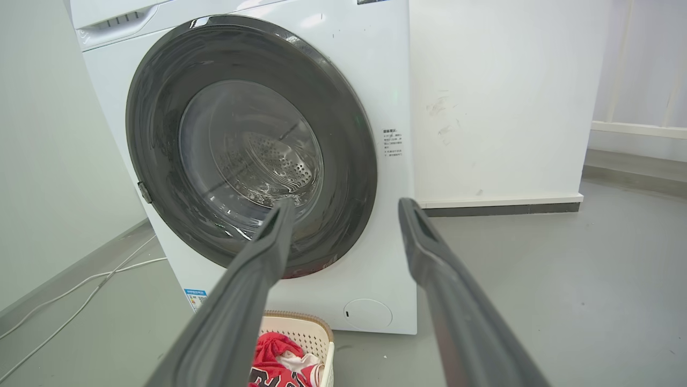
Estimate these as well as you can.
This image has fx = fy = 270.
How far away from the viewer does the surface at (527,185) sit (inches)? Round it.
Roughly 39 inches.
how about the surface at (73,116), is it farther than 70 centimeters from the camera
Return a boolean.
True
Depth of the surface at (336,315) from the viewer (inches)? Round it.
Roughly 25 inches.
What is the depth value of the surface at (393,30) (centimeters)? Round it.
Roughly 38 centimeters.
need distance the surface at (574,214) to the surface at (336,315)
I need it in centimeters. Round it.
Roughly 99 centimeters.
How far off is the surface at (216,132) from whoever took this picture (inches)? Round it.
Roughly 21 inches.
